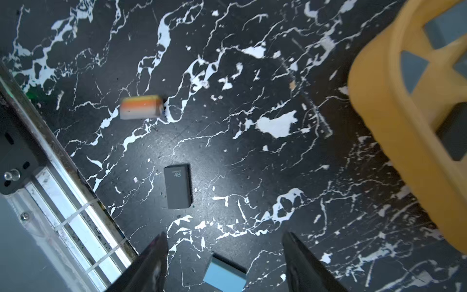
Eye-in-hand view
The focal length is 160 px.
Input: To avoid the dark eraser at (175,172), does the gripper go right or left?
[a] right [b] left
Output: a
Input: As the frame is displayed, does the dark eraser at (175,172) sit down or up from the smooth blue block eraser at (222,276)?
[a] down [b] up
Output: b
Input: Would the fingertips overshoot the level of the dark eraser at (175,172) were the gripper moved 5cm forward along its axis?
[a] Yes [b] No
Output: b
